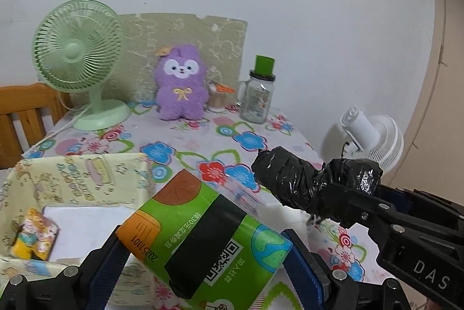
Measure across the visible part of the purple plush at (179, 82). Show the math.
Actual size ~ 13.2 cm
Edges: (156, 84), (206, 81)
Apparent size = sqrt((206 - 156)**2 + (84 - 81)**2) = 50 px
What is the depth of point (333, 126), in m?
0.777
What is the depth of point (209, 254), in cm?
8.9
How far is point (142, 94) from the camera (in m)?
0.621
